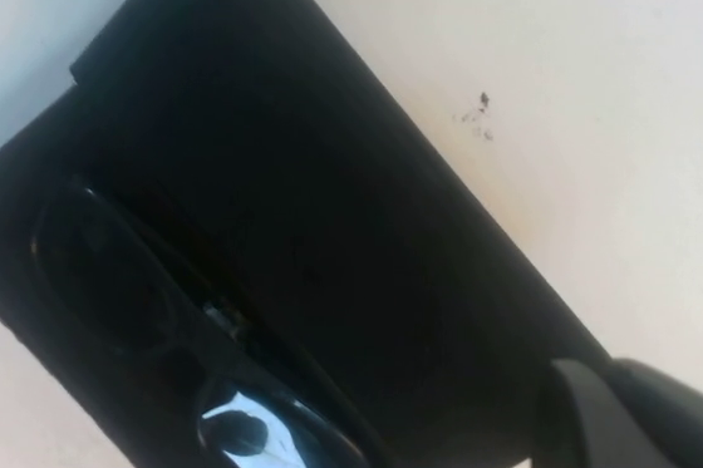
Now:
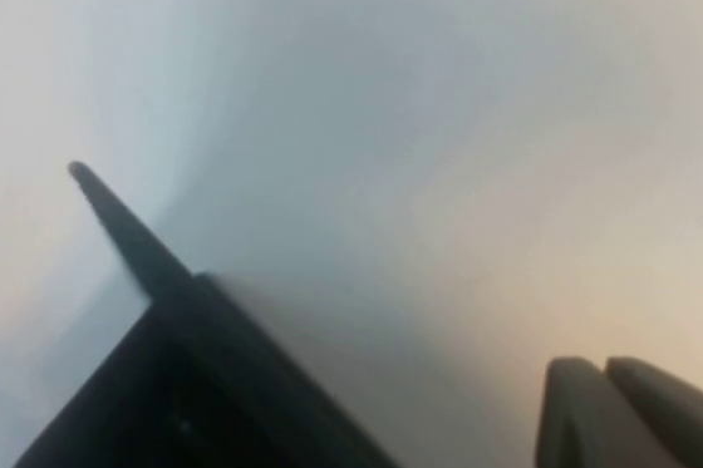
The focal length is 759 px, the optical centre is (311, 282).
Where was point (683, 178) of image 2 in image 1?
[455, 91]
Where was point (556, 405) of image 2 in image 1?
on the gripper
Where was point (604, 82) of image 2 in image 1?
[415, 17]
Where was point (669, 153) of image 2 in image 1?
[449, 73]
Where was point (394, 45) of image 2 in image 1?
out of view
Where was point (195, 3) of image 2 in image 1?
out of view
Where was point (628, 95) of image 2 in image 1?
[428, 29]
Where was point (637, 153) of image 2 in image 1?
[429, 69]
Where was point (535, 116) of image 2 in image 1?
[367, 30]
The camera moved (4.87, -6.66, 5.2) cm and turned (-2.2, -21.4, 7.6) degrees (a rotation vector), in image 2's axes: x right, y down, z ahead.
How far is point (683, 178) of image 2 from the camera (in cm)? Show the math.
Match in image 1: (455, 91)
Lens distortion: small
With the camera's turn undone = (455, 91) rotated by (2.2, 21.4, -7.6) degrees = (755, -14)
Parallax in y = -14 - 178 = -192 px
Pixels from centre = -14 - 282 = -296 px
Depth = (focal length · move down - pixels from centre · move ahead) / parallax = (759 · (-6.66) - (-296) · 5.2) / (-192) = (-5054.94 - (-1539.2)) / (-192) = -3515.74 / (-192) = 18.3 cm
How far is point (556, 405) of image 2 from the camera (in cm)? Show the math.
Match in image 1: it moves with the camera, so can't triangulate
Estimated depth ≈ 11.3 cm
